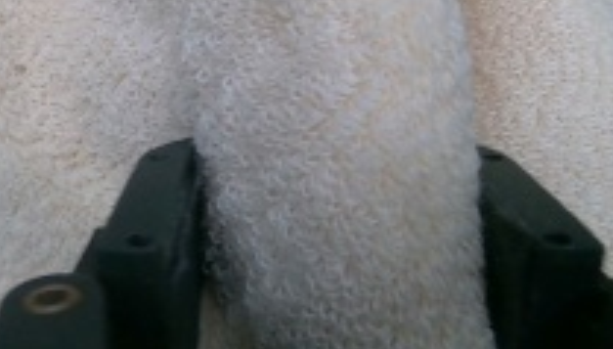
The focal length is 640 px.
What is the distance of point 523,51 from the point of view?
10.9cm

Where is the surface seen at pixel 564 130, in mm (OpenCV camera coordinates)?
(40, -7, 103)

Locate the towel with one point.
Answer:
[321,186]

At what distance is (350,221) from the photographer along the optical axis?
8.0 cm

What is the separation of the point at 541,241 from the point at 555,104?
38 mm

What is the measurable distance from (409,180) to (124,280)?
0.037 metres

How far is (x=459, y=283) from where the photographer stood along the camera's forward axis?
0.268 feet

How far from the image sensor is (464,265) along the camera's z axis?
8.2 cm

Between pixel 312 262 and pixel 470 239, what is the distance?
21 mm

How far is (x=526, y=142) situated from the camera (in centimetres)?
10.3

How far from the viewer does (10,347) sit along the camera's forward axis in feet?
0.193

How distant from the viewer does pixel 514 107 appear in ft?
0.344

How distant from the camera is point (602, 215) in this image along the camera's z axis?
9.9 cm

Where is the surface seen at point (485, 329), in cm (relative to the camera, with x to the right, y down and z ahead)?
(2.2, 1.9, 8.2)
